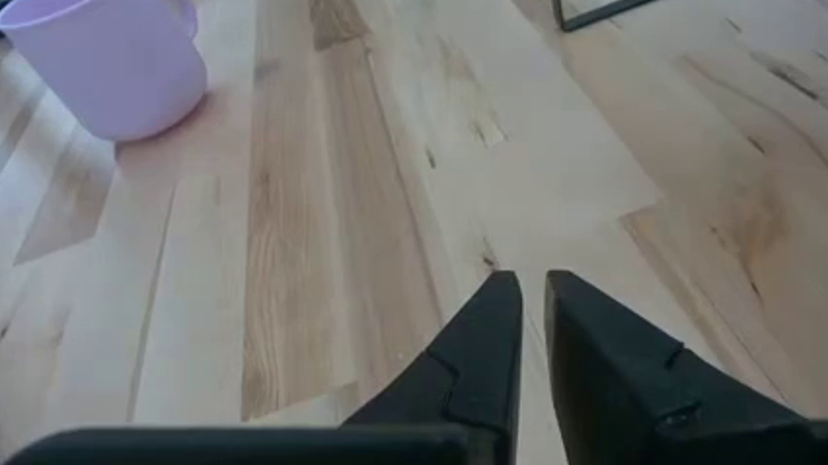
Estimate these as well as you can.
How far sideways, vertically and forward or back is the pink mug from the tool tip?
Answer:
8.4 inches to the left; 0.7 inches up; 10.1 inches forward
